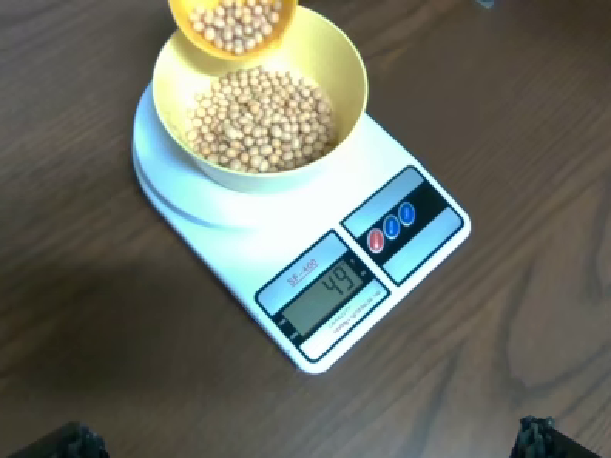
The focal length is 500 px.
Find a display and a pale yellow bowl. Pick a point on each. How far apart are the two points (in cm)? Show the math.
Display: pixel (337, 284), depth ≈ 31.4 cm
Pale yellow bowl: pixel (317, 53), depth ≈ 31.3 cm
Gap in the image plane ≈ 14.6 cm
Depth gap = 31.4 - 31.3 = 0.1 cm
Distance = √(gap in the image plane² + depth gap²) = √(14.6² + 0.1²) = 14.6 cm
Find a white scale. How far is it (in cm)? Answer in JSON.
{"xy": [320, 252], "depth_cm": 31.7}
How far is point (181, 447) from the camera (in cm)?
29.4
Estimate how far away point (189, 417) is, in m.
0.300
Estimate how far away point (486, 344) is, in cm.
33.0
